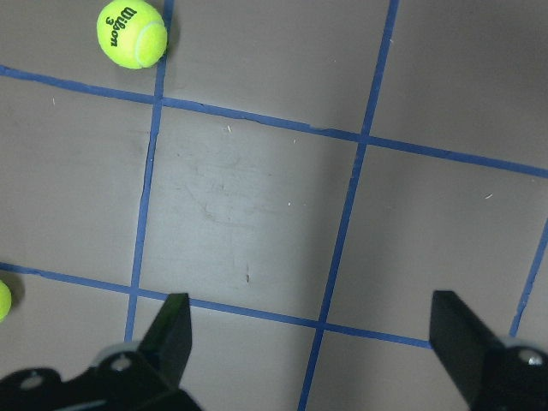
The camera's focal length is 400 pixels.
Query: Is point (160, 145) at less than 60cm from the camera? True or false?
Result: true
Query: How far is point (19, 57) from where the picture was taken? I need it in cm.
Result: 44.7cm
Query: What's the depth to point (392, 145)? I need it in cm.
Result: 46.0cm
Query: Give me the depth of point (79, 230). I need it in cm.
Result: 48.7cm
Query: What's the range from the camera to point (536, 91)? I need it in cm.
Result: 44.6cm
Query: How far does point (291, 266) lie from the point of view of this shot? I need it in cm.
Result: 49.2cm
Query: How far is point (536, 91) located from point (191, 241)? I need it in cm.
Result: 43.2cm
